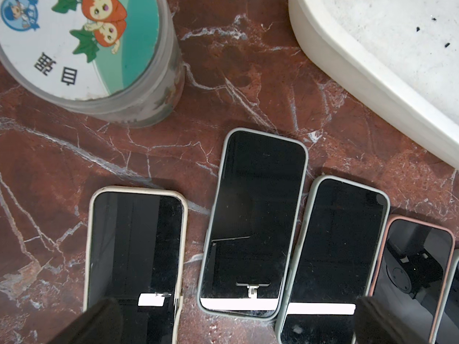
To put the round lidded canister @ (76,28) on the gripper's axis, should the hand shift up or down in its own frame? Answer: up
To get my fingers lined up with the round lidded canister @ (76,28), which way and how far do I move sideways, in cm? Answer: left: 7.6
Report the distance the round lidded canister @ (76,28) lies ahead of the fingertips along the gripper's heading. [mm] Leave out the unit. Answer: 72
